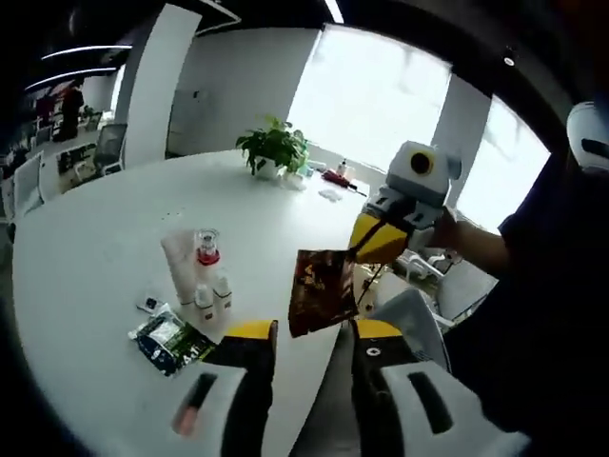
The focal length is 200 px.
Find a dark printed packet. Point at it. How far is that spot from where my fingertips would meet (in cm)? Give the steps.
Where the fingertips would meet: at (304, 306), depth ≈ 12.4 cm
Dark printed packet: at (322, 300), depth ≈ 11.9 cm
Ahead = object depth - fingertip depth = 11.9 - 12.4 = -0.5 cm
Right of the fingertips ≈ 1.1 cm
Down from the fingertips ≈ -0.6 cm
Distance = sqrt(ahead^2 + right^2 + down^2) = sqrt((-0.5)^2 + 1.1^2 + (-0.6)^2) = 1.3 cm
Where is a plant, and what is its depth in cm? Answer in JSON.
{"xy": [280, 145], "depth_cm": 95.7}
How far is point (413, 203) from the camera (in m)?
0.21
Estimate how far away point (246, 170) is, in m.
1.13
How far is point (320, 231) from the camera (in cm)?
76.8
